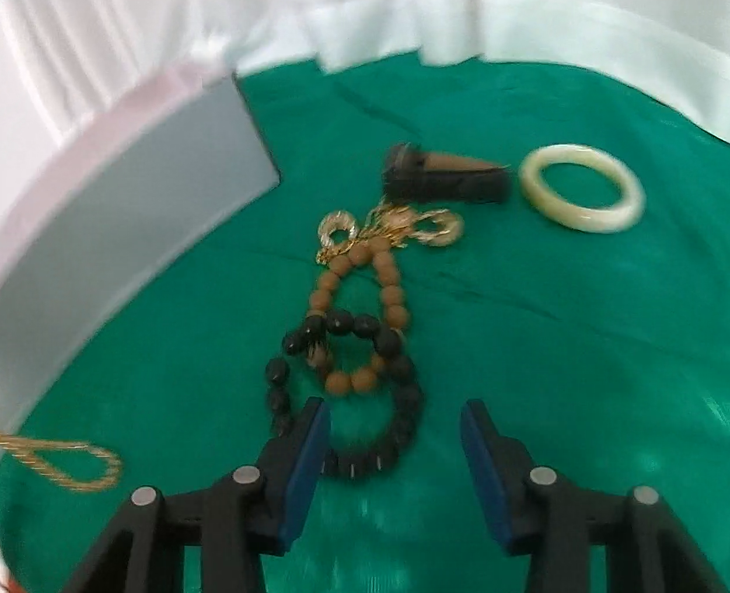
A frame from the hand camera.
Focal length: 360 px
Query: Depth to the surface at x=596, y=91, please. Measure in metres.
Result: 0.246 metres.
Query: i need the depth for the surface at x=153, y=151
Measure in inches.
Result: 7.2 inches.
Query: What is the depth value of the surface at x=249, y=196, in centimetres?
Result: 25.0 centimetres.
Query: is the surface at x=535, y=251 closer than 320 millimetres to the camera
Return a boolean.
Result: True
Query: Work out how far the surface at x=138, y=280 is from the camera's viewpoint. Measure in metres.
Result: 0.229 metres.
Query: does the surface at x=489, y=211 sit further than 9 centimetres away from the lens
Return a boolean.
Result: True
